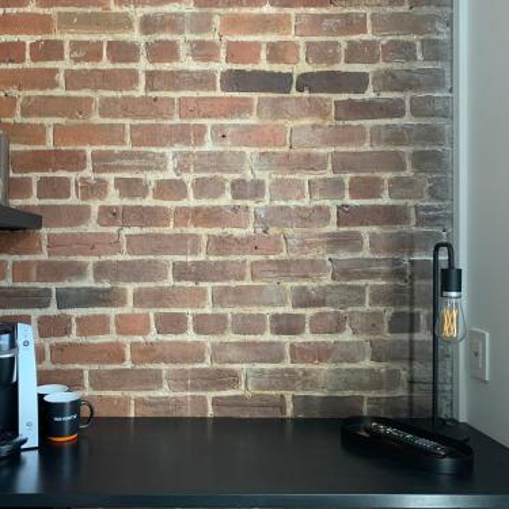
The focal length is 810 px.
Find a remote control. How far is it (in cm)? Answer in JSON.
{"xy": [407, 439], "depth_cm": 176.6}
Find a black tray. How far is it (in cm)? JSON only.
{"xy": [405, 454], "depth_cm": 175.0}
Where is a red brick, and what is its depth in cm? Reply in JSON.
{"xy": [14, 23], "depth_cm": 203.9}
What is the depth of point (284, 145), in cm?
203.9
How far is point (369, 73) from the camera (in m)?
2.04
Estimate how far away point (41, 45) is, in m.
2.04
